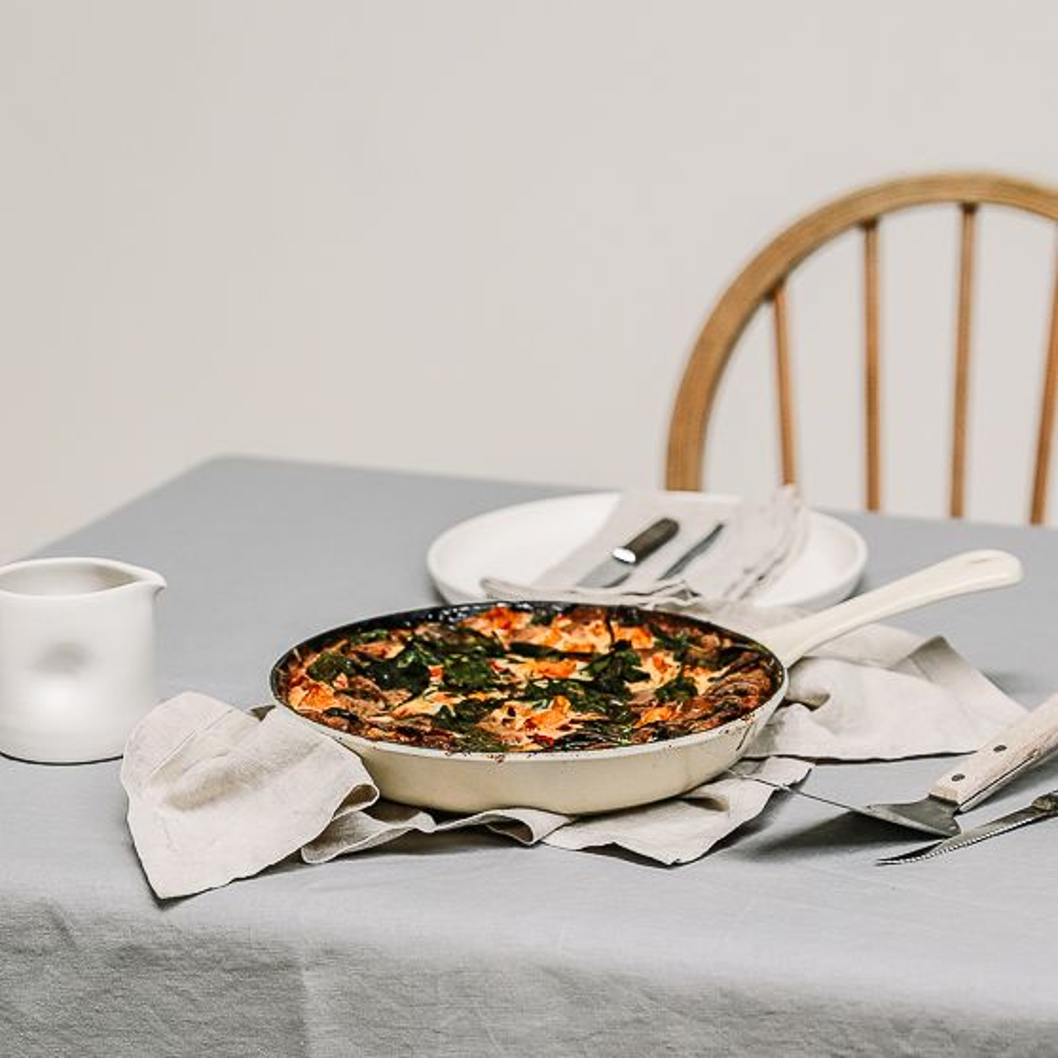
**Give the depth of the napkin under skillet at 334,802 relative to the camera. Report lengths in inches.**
56.1

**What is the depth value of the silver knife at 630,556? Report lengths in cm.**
187.7

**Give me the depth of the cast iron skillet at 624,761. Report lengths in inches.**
56.3

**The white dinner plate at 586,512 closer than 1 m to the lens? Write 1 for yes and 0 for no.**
0

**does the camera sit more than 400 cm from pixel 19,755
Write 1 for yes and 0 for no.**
0

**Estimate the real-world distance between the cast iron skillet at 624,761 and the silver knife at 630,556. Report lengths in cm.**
45.7

